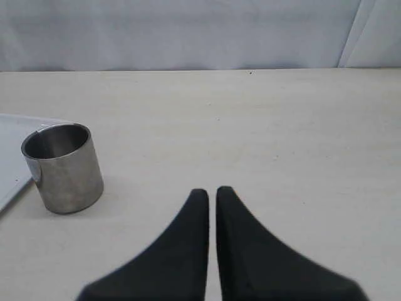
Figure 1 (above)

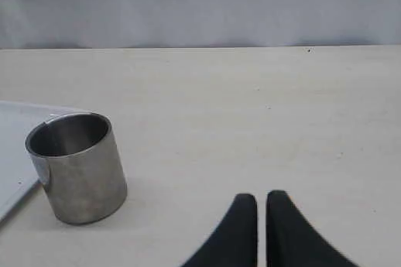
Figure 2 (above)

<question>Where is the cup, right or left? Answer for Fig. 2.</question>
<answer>left</answer>
